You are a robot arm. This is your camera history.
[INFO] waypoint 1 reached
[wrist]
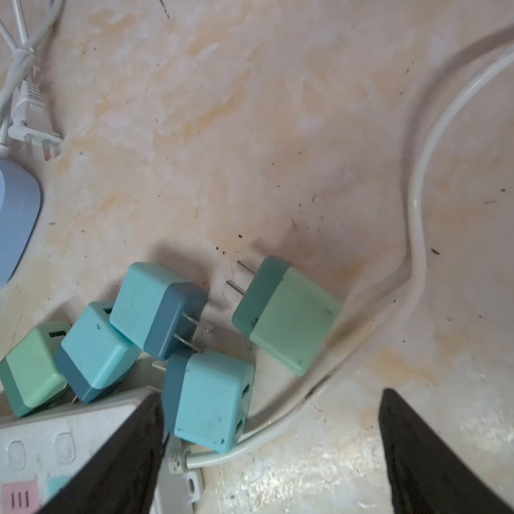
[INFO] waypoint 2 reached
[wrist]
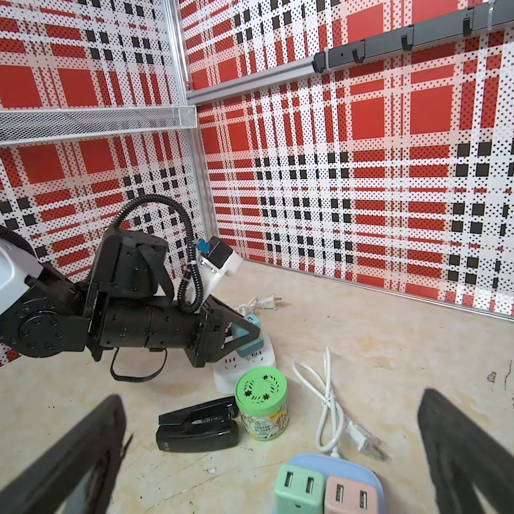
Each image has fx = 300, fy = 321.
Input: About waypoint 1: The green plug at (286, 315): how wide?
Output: Around 1.8 in
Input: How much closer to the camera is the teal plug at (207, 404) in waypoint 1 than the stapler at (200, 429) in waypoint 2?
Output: 8.1 in
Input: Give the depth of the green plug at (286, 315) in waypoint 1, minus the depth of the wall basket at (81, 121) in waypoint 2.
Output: -19.6 in
